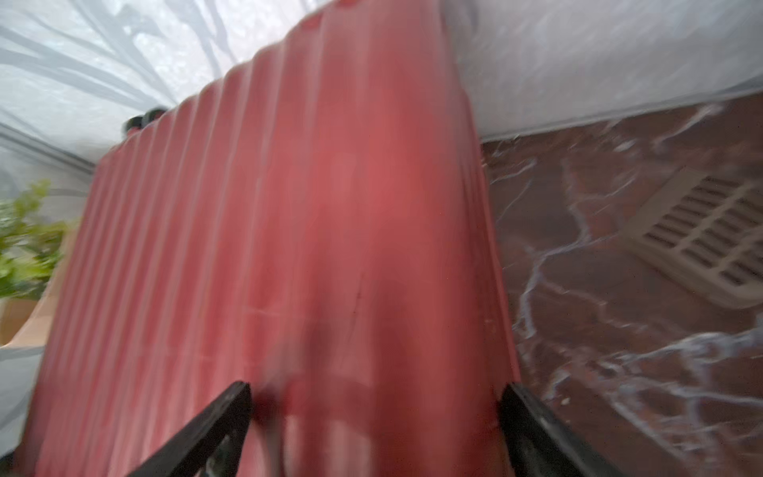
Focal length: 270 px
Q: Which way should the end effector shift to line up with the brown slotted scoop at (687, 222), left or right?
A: right
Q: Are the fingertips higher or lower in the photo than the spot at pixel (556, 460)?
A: higher
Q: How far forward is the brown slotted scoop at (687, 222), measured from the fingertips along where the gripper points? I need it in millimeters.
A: 147
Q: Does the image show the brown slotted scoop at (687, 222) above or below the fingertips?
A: above
